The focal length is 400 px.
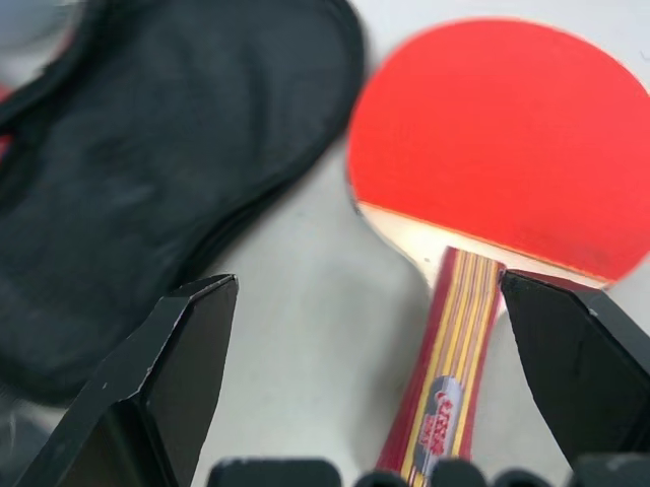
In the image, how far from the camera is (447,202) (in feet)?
0.612

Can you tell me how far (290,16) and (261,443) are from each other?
23.3 cm

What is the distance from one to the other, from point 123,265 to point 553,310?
0.577 feet

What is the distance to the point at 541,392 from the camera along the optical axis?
3.27 inches

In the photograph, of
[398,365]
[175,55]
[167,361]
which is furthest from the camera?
[175,55]

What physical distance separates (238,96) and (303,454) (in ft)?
0.597

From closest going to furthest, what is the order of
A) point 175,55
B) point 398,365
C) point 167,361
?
point 167,361 < point 398,365 < point 175,55

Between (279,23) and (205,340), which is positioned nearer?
(205,340)

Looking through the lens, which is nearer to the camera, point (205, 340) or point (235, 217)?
point (205, 340)

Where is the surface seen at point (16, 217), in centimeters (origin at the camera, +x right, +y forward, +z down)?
(-15.1, 19.7, -1.4)

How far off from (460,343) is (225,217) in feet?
0.387

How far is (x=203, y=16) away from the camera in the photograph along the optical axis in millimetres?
245

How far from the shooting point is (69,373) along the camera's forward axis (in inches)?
6.65

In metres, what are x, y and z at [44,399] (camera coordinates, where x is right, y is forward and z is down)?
(-0.115, 0.165, 0.065)

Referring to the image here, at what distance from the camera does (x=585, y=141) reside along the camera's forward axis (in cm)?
19.5

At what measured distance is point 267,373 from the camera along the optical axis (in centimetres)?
17.1

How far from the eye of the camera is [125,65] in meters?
0.234

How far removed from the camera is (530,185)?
0.188m

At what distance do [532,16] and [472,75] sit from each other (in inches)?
2.98

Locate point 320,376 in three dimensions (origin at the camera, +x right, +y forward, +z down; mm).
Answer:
(0, 170, 56)

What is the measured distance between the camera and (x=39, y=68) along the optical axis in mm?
229

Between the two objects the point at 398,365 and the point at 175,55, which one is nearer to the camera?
the point at 398,365

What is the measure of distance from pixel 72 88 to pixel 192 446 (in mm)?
233
